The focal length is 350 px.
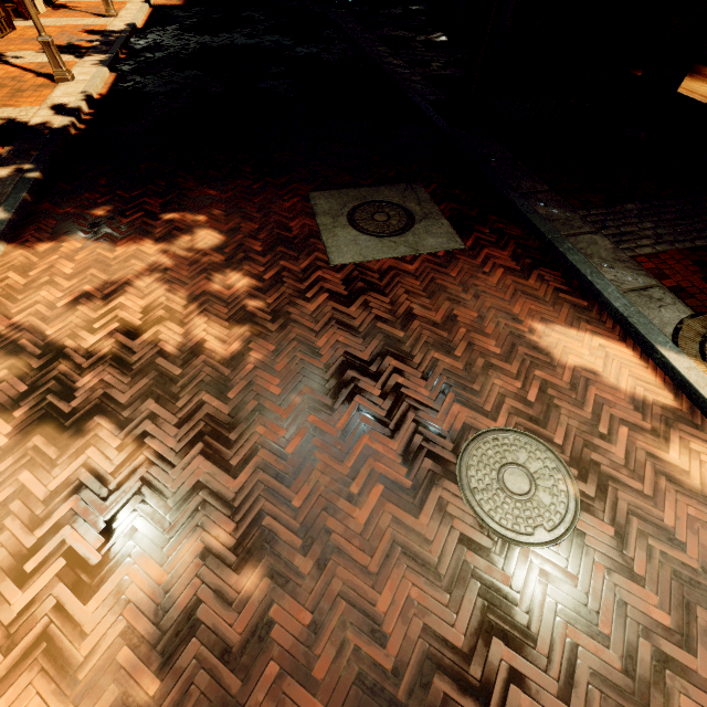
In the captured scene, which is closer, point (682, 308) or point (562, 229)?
point (682, 308)

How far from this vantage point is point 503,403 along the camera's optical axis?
143 inches

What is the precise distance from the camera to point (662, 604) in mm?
2598

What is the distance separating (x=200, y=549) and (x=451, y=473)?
2152 mm

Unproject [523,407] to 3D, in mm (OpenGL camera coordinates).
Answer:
(1728, -546, -3602)

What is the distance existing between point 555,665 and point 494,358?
103 inches

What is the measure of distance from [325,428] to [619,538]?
103 inches

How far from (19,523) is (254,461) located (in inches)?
73.2

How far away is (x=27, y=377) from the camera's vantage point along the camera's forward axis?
3.68 m

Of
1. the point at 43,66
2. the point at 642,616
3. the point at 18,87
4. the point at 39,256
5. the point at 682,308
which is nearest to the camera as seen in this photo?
the point at 642,616

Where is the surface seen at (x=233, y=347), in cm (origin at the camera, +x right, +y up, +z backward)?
(-135, 7, -399)

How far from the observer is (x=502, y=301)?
4.57 metres

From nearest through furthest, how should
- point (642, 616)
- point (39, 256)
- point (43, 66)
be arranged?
point (642, 616), point (39, 256), point (43, 66)

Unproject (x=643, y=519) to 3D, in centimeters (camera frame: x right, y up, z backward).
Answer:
(243, -139, -296)

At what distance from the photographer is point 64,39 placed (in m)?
11.8

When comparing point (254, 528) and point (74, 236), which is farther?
point (74, 236)

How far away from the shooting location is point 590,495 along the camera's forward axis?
3.07 m

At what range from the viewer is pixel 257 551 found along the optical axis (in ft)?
9.01

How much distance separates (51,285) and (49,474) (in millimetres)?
2728

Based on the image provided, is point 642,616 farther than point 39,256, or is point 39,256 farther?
point 39,256

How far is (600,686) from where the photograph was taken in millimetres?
2314

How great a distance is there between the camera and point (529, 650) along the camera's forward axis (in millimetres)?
2420

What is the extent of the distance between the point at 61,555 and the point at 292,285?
11.3 ft
